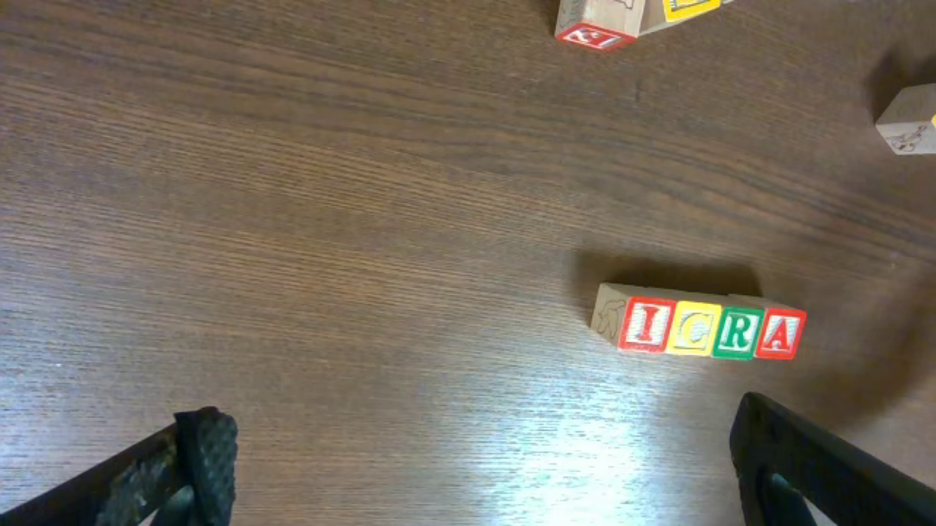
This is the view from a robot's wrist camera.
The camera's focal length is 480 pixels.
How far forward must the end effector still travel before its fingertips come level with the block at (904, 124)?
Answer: About 223 mm
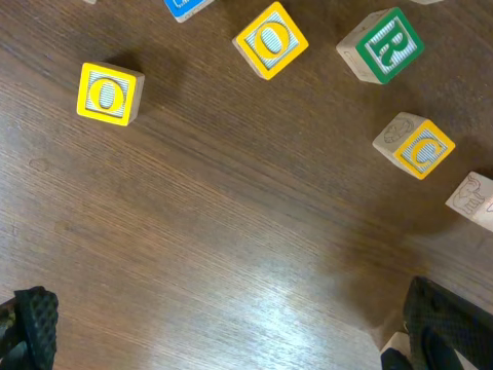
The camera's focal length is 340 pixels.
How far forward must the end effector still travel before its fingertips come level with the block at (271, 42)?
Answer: About 130 mm
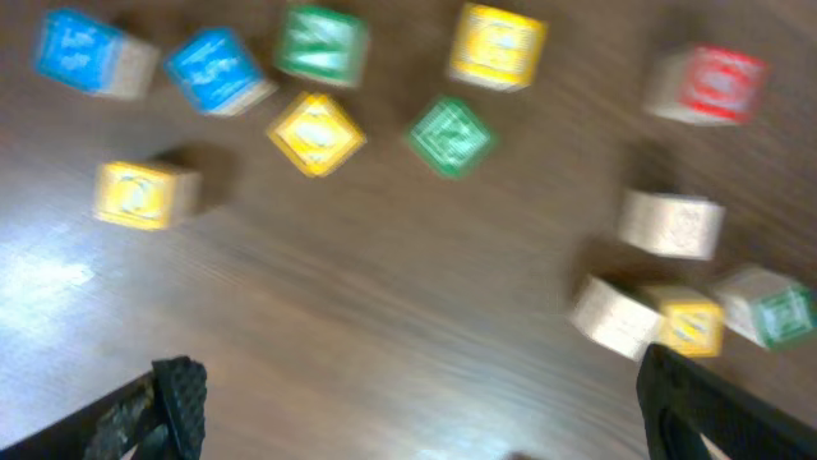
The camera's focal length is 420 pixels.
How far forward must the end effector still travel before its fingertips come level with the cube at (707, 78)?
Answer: About 146 mm
